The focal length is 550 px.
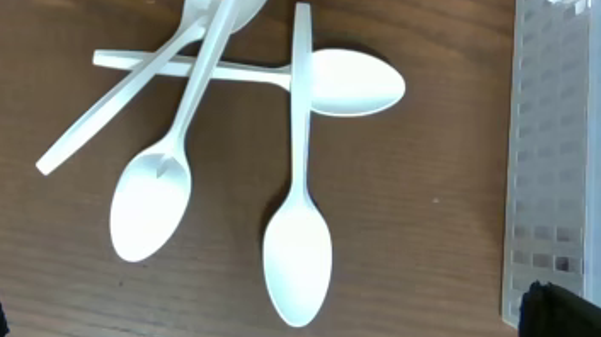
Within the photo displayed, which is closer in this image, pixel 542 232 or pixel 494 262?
pixel 542 232

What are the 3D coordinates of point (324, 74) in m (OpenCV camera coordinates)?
(0.013, -0.052, 0.301)

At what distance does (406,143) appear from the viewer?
0.317 m

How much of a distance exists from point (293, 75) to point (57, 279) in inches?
6.37

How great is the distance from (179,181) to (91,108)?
63 mm

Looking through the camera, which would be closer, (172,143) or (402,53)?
(172,143)

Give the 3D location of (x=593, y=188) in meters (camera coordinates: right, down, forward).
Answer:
(0.121, 0.008, 0.241)

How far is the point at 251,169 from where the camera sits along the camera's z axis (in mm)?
300

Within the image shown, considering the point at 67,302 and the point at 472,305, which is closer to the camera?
the point at 67,302

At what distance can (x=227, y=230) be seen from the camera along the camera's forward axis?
29.5cm

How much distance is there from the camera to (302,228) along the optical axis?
0.291 meters

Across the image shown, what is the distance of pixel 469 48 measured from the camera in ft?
1.078

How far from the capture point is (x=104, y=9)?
0.291 meters

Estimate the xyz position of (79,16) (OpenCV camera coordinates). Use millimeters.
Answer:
(-121, -83, 288)

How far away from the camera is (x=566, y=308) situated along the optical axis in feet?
0.289

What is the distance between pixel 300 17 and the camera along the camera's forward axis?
299mm

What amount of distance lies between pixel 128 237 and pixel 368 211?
0.129m

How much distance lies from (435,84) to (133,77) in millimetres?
170

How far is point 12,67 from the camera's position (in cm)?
28.0

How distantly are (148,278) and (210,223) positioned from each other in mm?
42

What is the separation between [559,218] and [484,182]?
0.058 meters
